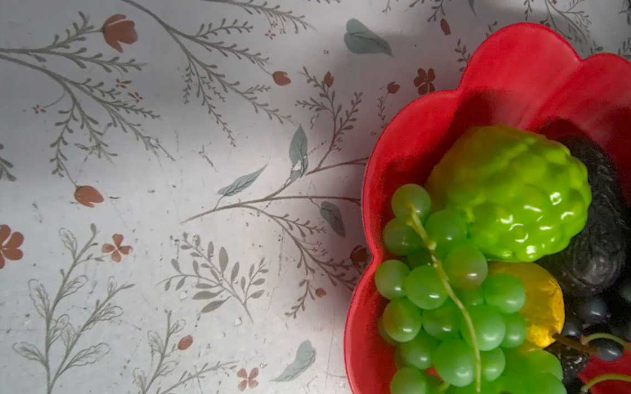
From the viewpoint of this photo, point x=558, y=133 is 9.9 in away.
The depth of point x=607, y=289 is 8.6 in.
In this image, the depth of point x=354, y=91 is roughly 8.7 in.
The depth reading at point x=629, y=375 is 9.3 in.
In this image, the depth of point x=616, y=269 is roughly 8.4 in.
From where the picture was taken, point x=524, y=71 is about 8.5 in away.
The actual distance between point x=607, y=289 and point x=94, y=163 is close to 11.2 in.
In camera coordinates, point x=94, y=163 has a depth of 7.0 in.
